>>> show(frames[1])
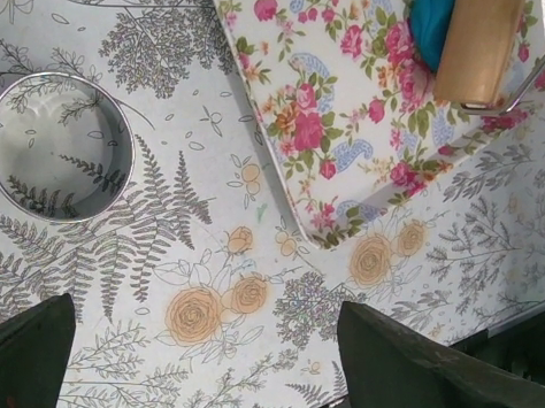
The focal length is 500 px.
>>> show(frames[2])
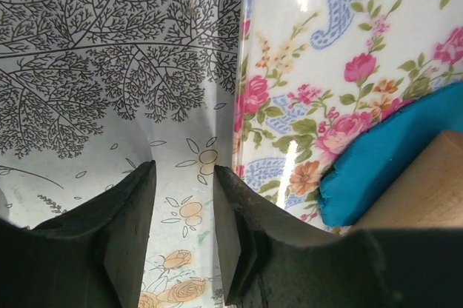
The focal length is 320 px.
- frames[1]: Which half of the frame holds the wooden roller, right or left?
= right
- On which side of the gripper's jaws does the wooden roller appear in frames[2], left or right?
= right
